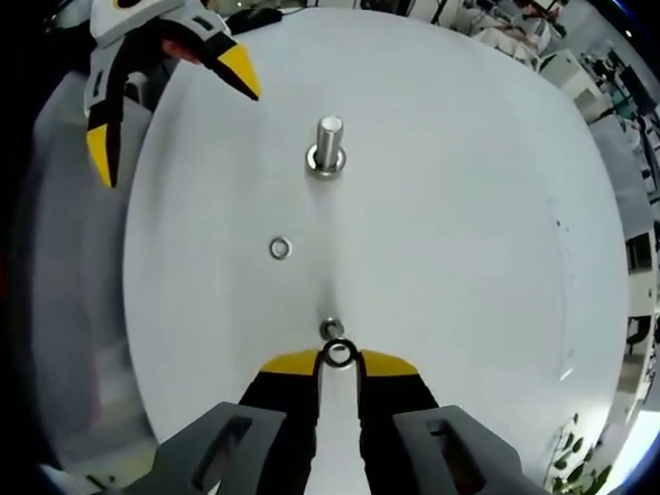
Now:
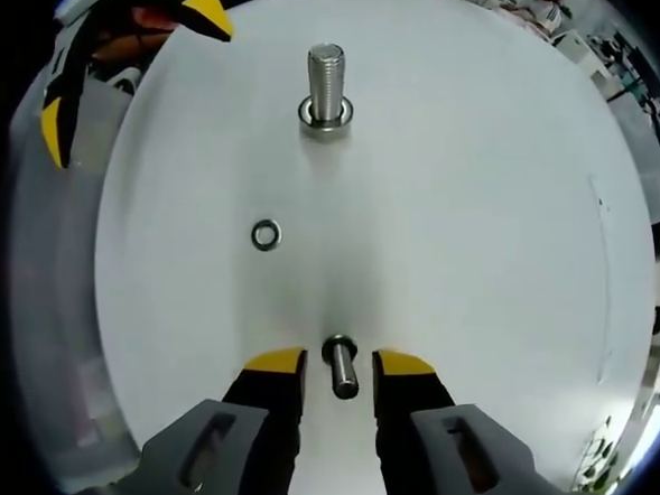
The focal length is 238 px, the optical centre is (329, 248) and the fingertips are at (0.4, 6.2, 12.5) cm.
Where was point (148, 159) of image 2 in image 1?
[174, 179]
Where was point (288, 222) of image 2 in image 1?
[295, 240]
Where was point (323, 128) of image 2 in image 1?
[323, 172]
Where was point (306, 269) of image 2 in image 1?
[308, 276]
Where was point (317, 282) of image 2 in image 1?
[317, 290]
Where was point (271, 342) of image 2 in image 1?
[281, 341]
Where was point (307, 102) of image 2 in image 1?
[312, 149]
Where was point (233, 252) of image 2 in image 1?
[250, 262]
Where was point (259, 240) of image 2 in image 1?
[274, 252]
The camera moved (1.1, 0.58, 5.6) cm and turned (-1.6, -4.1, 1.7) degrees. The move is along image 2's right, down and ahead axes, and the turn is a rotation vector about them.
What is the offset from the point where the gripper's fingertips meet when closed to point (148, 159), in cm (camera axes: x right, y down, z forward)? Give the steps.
Same point in image 1: (174, 179)
Lens distortion: too large to triangulate
Depth ≈ 15.3 cm
Right of the camera ≈ -15.9 cm
Down from the camera ≈ -7.8 cm
Offset = (right, down, depth) − fingertips = (-15.9, -7.8, 15.3) − (0.4, 6.2, 12.5) = (-16.3, -14.0, 2.8) cm
Between the fingers? no
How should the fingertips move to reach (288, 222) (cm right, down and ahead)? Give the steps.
Same point in image 1: (295, 240)
Lens distortion: small
Corrected for the turn = (295, 240) rotated by (1.6, 4.1, -1.7) degrees = (312, 234)
Parallax in x = 312 − 288 = 24 px
Pixels from centre = 312 − 329 = -17 px
Depth = (focal length × move right − pixels from centre × move ahead) / parallax = (238 × 1.1 − (-17) × 5.6) / 24 = (261.8 − (-95.2)) / 24 = 357 / 24 = 14.9 cm
Right of the camera = (x − centre x) × depth / focal length = (288 − 329) × 14.9 / 238 = -2.6 cm
Down from the camera = (y − centre y) × depth / focal length = (222 − 248) × 14.9 / 238 = -1.6 cm
Offset = (right, down, depth) − fingertips = (-2.6, -1.6, 14.9) − (0.4, 6.2, 12.5) = (-3.0, -7.8, 2.4) cm
Between the fingers? no
